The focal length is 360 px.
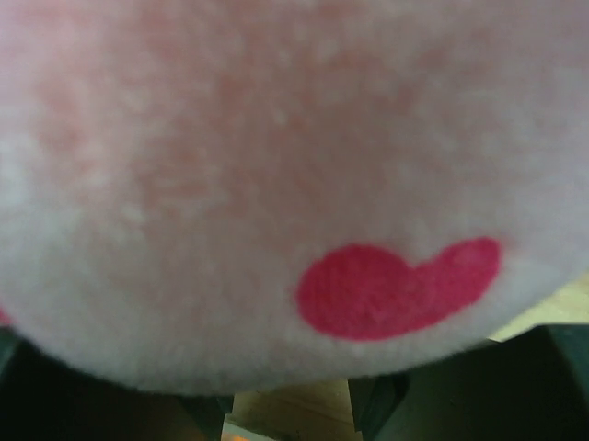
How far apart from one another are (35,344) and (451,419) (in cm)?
5.5

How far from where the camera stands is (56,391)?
3.9 cm

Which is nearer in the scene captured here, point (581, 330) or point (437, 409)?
point (581, 330)

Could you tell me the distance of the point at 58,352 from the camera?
3.9cm

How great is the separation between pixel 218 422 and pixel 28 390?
0.252 feet

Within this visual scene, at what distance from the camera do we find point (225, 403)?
0.363 ft

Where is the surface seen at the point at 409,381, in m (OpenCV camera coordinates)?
(0.020, 0.028, 0.062)

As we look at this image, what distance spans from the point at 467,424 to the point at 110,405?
0.160ft

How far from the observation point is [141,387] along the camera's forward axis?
4.9 centimetres

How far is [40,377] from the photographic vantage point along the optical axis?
0.119 feet

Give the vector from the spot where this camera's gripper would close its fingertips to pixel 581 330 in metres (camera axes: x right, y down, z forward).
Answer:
(0.029, -0.009, -0.117)

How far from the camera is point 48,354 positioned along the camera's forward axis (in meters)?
0.04

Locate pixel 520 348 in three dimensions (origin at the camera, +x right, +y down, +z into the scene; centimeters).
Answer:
(2.4, 1.3, 3.7)

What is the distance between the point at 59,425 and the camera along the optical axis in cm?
3.9

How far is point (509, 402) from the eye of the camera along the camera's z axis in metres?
0.04

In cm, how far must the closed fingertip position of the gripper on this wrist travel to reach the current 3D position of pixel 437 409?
9.7

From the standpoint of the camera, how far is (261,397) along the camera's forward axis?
138mm

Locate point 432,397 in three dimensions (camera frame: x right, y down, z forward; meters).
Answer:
(0.021, 0.027, 0.054)
